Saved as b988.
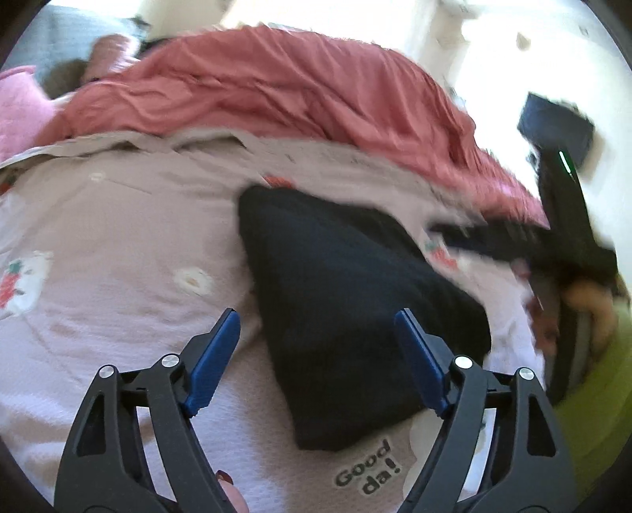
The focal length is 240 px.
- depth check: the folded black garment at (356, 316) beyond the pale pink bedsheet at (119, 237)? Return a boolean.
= false
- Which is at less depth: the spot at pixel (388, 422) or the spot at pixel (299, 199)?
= spot at pixel (388, 422)
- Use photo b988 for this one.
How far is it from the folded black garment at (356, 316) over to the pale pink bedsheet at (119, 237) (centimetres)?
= 24.5
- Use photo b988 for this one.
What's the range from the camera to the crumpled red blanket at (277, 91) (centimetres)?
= 46.7
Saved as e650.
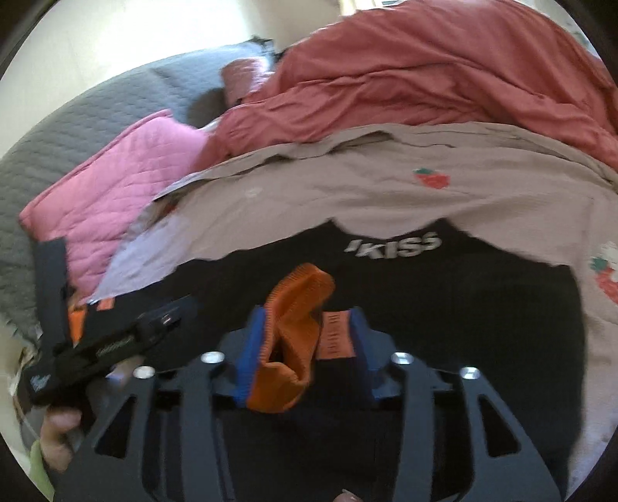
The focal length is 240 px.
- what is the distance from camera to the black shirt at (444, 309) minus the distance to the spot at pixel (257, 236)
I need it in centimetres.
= -16.5
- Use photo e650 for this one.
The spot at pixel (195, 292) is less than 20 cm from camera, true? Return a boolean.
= false
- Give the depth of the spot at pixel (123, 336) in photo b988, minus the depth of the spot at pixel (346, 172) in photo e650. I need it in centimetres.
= -24.1
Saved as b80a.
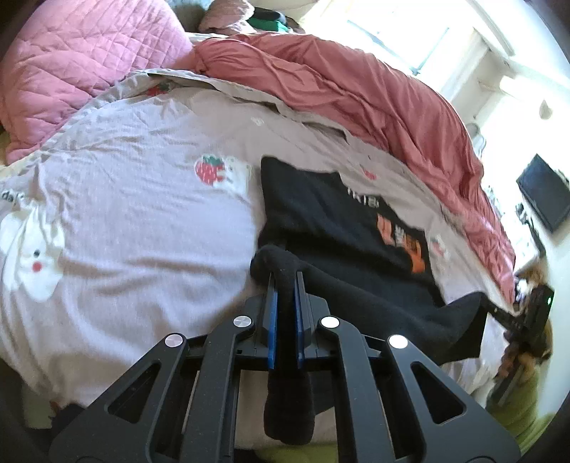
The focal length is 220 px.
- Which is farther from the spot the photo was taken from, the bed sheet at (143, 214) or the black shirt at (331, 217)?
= black shirt
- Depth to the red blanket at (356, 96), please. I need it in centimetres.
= 59.6
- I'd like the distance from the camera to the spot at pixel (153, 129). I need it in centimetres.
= 30.0
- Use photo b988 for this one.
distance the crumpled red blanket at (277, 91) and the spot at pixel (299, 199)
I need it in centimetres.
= 39.6
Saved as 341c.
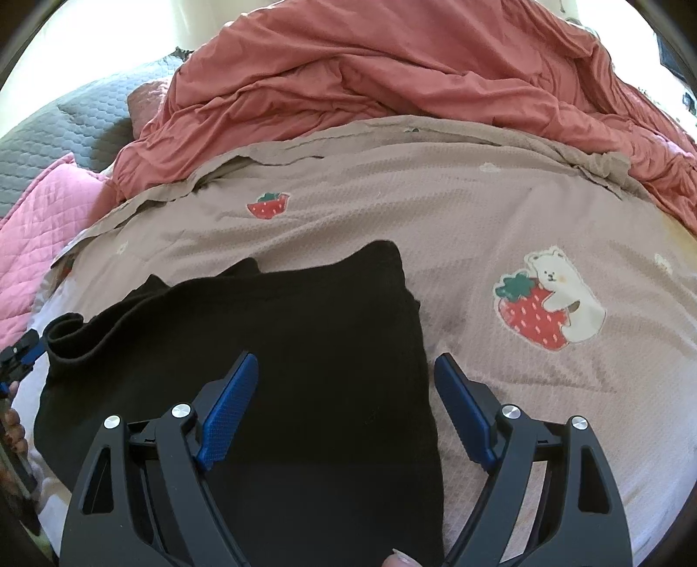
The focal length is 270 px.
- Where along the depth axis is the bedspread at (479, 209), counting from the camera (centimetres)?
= 23.2
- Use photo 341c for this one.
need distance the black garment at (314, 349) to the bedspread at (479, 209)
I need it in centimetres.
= 20.2
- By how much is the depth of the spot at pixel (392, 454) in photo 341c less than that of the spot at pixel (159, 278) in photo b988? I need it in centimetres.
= 6.6
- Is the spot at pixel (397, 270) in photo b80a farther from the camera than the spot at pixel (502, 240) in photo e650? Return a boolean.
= true
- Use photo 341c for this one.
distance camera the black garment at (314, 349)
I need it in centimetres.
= 16.0
